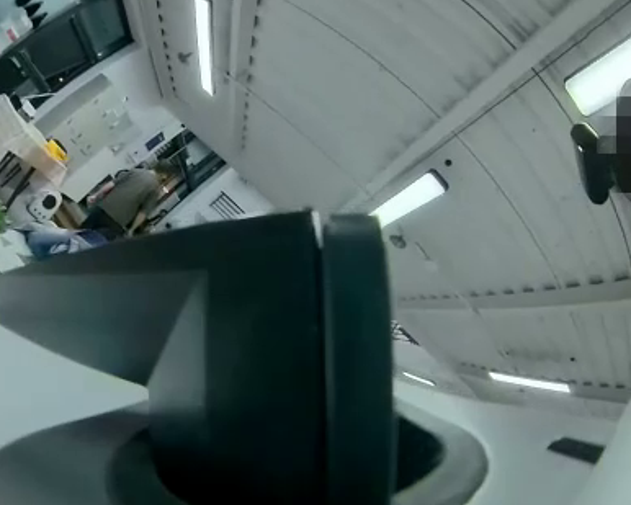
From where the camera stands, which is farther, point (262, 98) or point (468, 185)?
point (262, 98)

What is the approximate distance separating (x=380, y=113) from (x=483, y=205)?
43.53 inches

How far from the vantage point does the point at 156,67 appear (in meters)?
2.785

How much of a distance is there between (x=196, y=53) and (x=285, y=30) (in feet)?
5.150

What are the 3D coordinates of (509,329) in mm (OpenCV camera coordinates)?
(2392, 915, 2582)

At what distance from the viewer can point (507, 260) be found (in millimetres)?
2015

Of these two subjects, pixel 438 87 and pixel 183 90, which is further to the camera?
pixel 183 90

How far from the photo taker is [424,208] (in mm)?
2283

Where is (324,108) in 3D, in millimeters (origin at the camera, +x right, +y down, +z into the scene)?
(101, -1341, 2137)

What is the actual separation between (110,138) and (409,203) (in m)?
3.843

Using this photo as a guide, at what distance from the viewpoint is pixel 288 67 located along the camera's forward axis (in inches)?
77.83

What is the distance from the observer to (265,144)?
318.1cm

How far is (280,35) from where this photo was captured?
1730 millimetres

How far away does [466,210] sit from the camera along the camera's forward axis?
1.966 m

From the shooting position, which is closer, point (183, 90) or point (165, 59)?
point (165, 59)

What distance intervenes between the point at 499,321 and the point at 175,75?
18.501ft

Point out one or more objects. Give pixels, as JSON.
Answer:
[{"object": "black slab", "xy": [262, 335]}]

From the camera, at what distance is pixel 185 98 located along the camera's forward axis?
11.231ft
